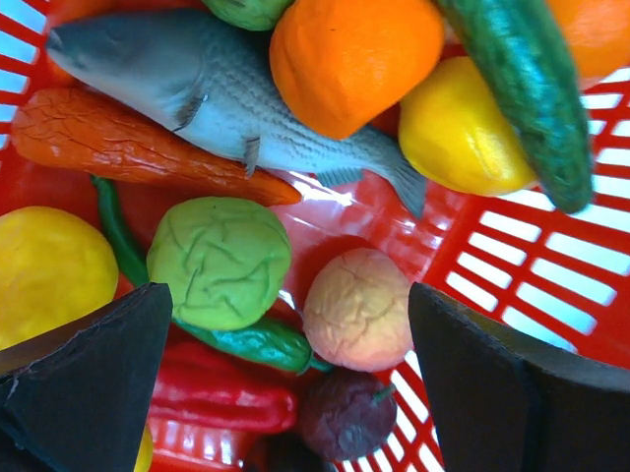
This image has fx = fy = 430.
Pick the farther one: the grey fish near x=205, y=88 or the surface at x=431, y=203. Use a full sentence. As for the grey fish near x=205, y=88 and the surface at x=431, y=203, the farther away is the surface at x=431, y=203.
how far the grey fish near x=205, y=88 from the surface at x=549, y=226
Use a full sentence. The vector from the grey fish near x=205, y=88 to the surface at x=549, y=226 has a length of 181 millimeters.
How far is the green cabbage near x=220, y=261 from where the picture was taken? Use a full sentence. The camera sees the green cabbage near x=220, y=261 at a depth of 180 millimeters.
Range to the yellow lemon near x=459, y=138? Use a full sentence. From where the picture was taken, the yellow lemon near x=459, y=138 is about 204 millimeters away.
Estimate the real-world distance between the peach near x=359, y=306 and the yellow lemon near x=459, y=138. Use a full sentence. The actual distance between the peach near x=359, y=306 and the yellow lemon near x=459, y=138 is close to 94 millimeters.
